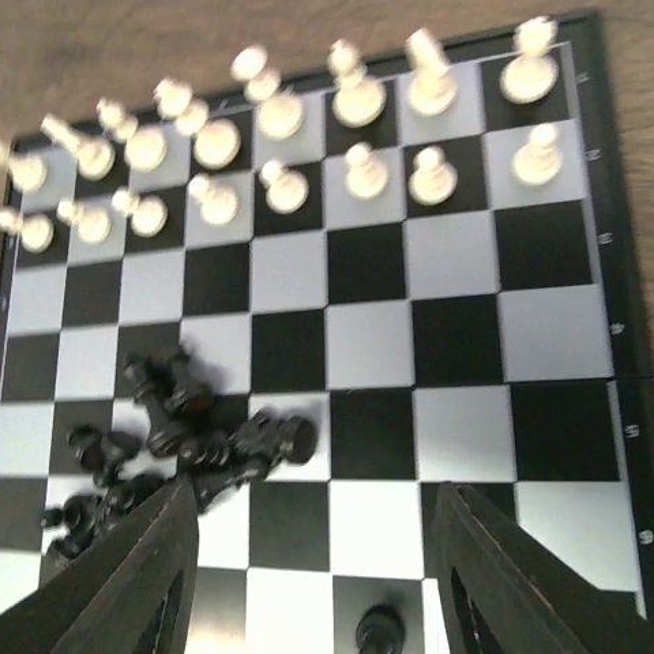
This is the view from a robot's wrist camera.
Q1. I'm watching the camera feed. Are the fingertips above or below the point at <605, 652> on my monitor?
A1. above

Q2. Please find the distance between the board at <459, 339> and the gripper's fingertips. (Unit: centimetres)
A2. 11.1

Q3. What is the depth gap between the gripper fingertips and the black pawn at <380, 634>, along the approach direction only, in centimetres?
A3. 4.0

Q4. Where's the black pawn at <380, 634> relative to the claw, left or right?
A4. right

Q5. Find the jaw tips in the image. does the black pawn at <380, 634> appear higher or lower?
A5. lower

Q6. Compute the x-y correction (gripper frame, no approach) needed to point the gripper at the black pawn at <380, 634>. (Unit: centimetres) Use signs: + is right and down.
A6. [2.2, 8.9]

